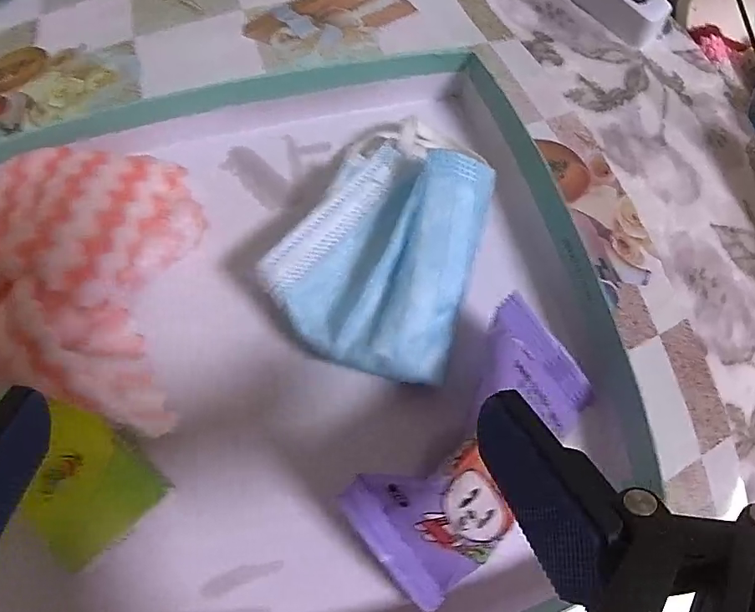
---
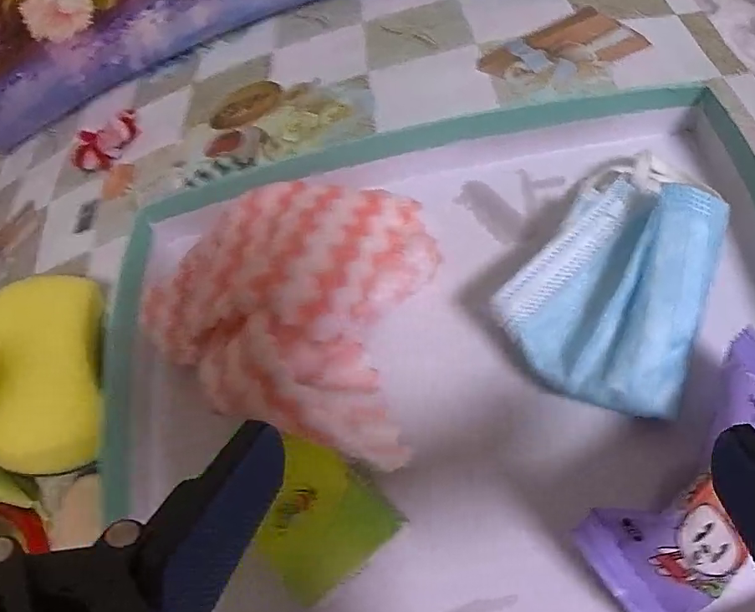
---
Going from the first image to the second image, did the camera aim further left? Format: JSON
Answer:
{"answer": "yes"}
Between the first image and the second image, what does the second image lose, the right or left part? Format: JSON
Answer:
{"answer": "right"}
